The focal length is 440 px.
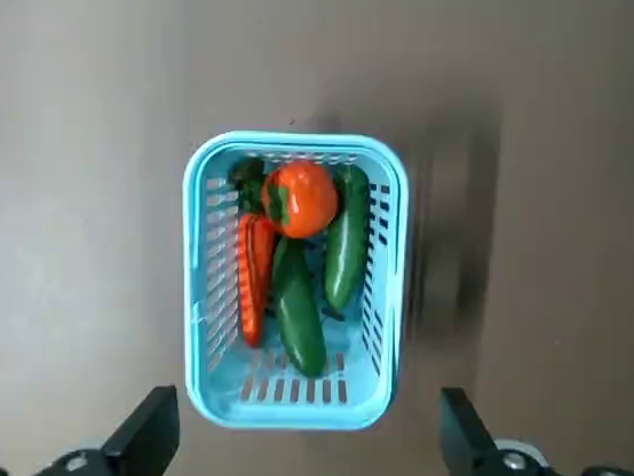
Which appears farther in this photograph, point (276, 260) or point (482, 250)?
point (482, 250)

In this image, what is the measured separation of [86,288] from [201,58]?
316 mm

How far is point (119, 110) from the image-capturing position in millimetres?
529

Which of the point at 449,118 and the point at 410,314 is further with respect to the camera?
the point at 410,314

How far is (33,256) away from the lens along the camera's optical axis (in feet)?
1.83

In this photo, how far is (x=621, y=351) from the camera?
57.1cm

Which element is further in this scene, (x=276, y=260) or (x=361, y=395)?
(x=276, y=260)

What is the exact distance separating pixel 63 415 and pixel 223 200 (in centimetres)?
37.4

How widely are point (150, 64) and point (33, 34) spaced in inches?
5.27

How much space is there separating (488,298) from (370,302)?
0.17m

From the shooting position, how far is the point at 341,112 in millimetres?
528

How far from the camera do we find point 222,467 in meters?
0.60

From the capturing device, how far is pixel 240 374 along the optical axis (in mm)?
490

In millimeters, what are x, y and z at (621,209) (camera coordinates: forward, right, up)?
(542, 388, 36)

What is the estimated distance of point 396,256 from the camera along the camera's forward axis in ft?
1.34

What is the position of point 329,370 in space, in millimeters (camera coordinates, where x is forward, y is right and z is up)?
(506, 14, -151)

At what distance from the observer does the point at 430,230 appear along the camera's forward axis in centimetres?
54.9
